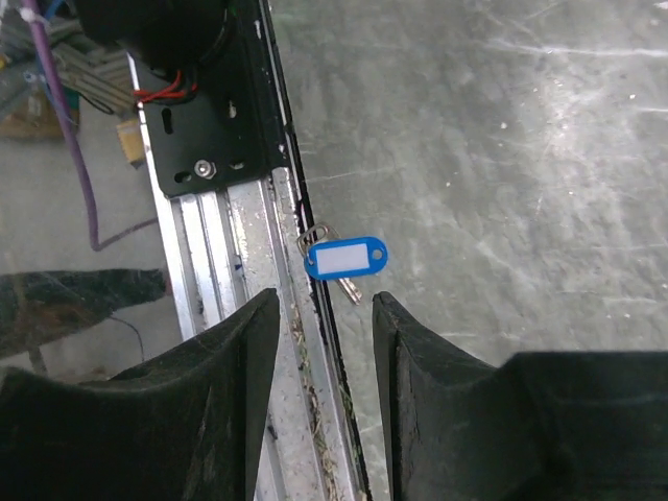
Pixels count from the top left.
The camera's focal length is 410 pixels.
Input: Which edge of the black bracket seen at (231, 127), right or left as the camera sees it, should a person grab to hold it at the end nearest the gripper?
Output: right
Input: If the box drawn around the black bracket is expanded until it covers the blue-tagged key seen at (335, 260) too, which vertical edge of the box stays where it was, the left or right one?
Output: left
